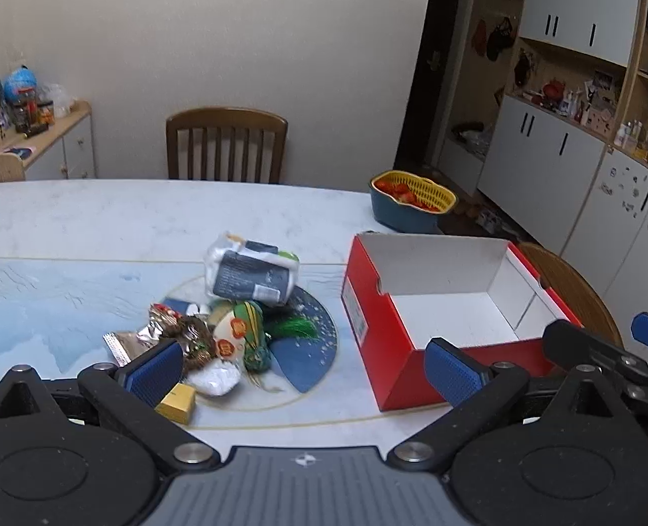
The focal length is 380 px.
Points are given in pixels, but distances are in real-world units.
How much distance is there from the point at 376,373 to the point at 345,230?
1.202 ft

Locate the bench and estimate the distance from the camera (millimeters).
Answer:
[83, 219], 616 millimeters

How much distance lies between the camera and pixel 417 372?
14.58 inches

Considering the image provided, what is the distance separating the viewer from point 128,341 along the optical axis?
38.3cm

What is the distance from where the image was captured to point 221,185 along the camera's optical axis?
80.7cm

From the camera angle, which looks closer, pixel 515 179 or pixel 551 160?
pixel 551 160

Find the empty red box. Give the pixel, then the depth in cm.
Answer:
(439, 314), 56.7 cm

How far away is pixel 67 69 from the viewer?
3.437 feet

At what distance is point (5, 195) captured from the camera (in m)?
0.63

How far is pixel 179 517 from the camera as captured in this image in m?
0.04

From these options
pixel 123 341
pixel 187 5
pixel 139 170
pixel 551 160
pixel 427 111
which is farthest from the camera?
pixel 427 111

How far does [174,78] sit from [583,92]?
256.0cm

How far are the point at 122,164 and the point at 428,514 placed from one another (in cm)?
160.6

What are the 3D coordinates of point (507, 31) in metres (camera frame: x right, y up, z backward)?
(1.622, 1.976, -2.514)

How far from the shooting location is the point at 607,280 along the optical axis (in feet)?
5.44

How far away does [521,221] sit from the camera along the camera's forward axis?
235.2 centimetres

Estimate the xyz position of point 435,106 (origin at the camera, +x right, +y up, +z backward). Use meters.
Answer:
(1.048, 1.438, -3.160)

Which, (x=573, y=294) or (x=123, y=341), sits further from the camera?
(x=573, y=294)

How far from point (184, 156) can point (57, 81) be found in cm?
63.8
